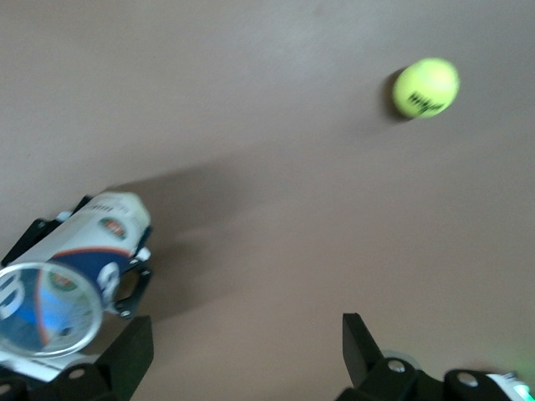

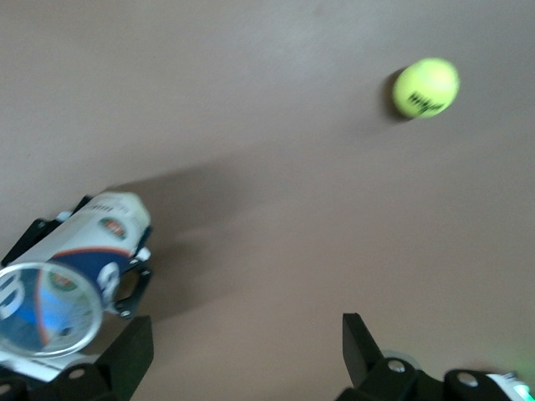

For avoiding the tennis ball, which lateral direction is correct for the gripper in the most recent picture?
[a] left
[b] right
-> [a] left
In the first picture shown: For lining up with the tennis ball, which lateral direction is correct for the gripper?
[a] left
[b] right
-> [b] right
